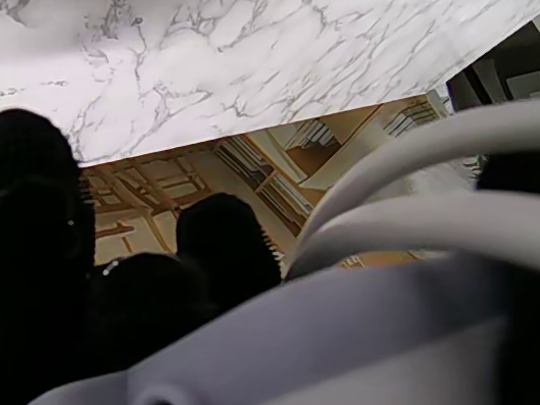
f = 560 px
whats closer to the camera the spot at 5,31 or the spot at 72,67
The spot at 5,31
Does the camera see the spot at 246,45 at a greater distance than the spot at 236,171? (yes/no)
No
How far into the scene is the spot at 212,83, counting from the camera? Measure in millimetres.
480 mm
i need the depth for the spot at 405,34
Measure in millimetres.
603 mm
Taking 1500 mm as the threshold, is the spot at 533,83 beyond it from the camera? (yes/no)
Yes
